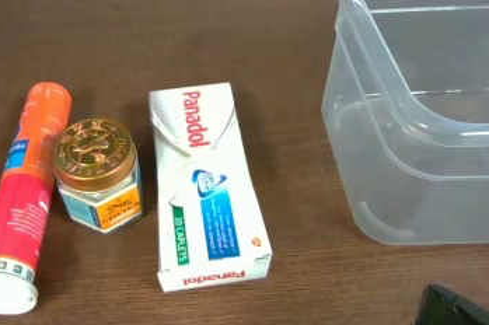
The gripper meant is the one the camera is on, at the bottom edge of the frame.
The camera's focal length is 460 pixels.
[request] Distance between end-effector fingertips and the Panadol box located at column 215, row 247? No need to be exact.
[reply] 0.11 metres.
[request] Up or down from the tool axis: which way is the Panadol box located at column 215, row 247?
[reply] Down.
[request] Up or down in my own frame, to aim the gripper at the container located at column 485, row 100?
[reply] Down.
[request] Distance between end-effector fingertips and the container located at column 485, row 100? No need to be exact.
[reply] 0.30 metres.
